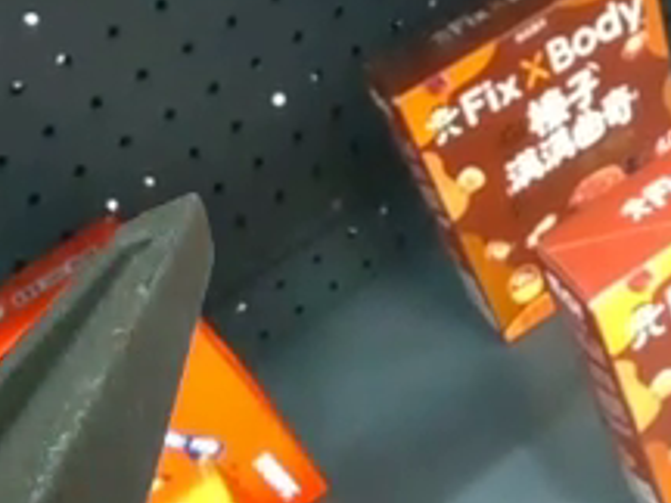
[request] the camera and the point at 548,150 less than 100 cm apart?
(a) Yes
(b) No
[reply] (a) Yes
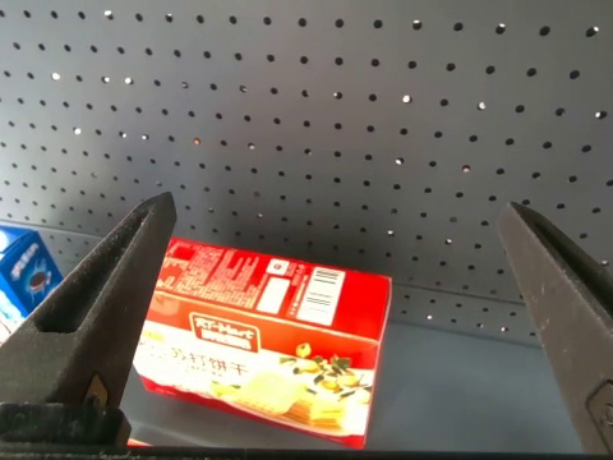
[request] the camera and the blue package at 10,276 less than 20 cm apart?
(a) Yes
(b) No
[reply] (b) No
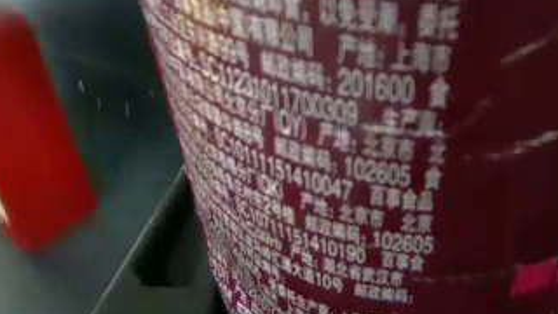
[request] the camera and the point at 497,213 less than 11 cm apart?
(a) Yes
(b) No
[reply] (a) Yes
